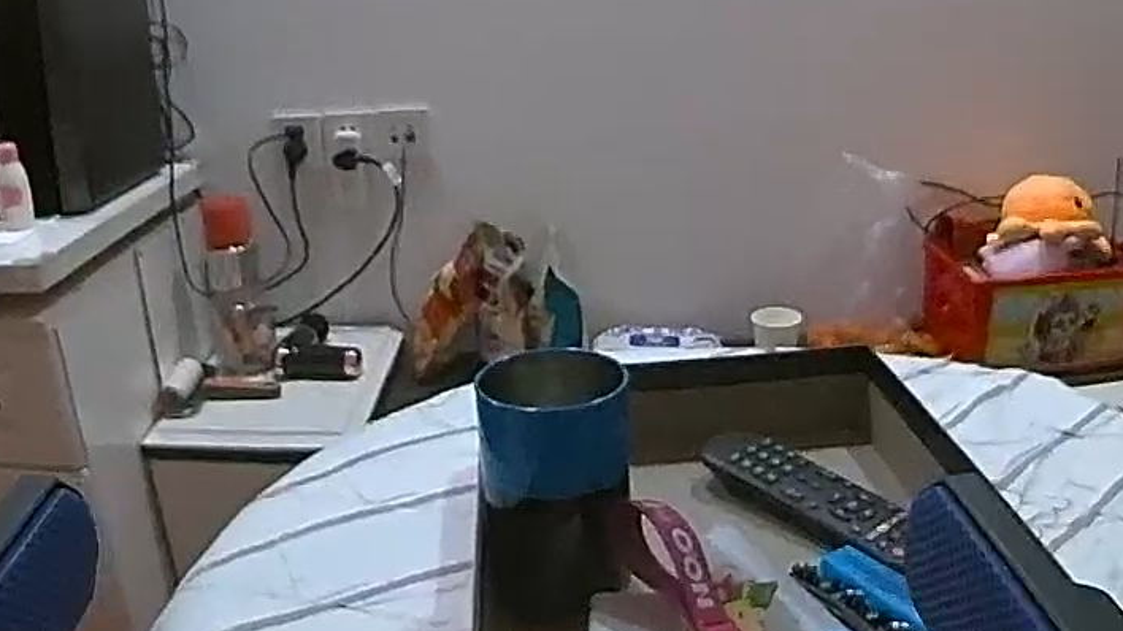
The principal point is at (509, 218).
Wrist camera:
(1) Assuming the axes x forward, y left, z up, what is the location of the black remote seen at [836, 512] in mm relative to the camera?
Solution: 436, -168, -151
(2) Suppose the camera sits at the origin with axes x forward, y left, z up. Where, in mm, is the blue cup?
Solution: 367, -22, -92
